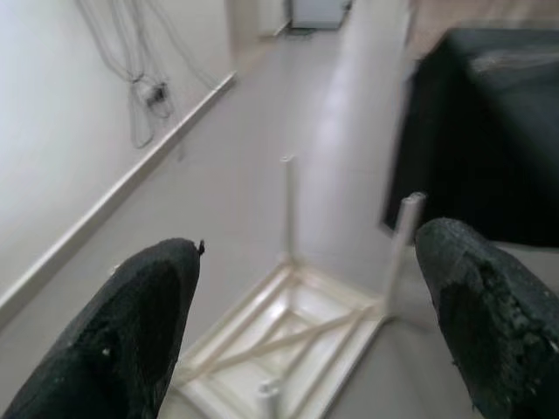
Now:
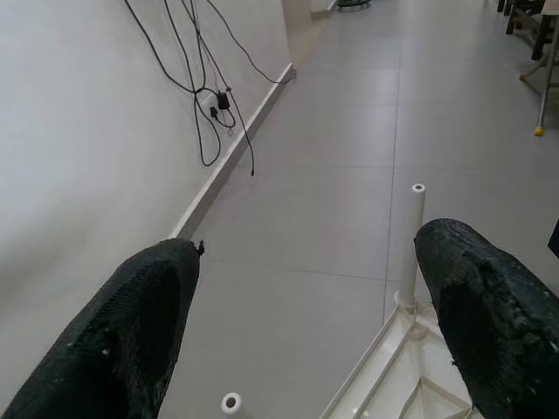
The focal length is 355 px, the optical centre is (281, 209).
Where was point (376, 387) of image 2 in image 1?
[250, 316]
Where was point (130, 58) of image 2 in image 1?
[74, 41]
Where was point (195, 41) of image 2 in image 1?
[135, 35]
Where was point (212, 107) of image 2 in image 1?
[148, 98]
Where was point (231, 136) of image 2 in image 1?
[165, 126]
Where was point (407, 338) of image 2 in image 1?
[282, 284]
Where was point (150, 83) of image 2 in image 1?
[91, 65]
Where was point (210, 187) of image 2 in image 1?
[140, 167]
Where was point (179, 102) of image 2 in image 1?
[117, 87]
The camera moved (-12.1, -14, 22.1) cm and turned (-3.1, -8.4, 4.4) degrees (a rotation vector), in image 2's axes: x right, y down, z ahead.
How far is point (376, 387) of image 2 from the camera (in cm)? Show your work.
Same point in image 1: (250, 316)
Lens distortion: small
Corrected for the turn = (250, 316) rotated by (3.1, 8.4, -4.4) degrees = (310, 295)
Shift in y = 295 - 387 = -92 px
Pixels from centre = 295 - 209 = 86 px
Depth = (focal length × move down - pixels from centre × move ahead) / shift = (355 × (-14) - 86 × 22.1) / (-92) = (-4970 - 1900.6) / (-92) = -6870.6 / (-92) = 74.7 cm
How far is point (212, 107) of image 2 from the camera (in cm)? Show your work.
Same point in image 1: (148, 98)
Lens distortion: small
Corrected for the turn = (148, 98) rotated by (3.1, 8.4, -4.4) degrees = (194, 90)
Shift in x = 194 - 212 = -18 px
Pixels from centre = 194 - 281 = -87 px
Depth = (focal length × move right - pixels from centre × move ahead) / shift = (355 × (-12.1) - (-87) × 22.1) / (-18) = (-4295.5 - (-1922.7)) / (-18) = -2372.8 / (-18) = 131.8 cm
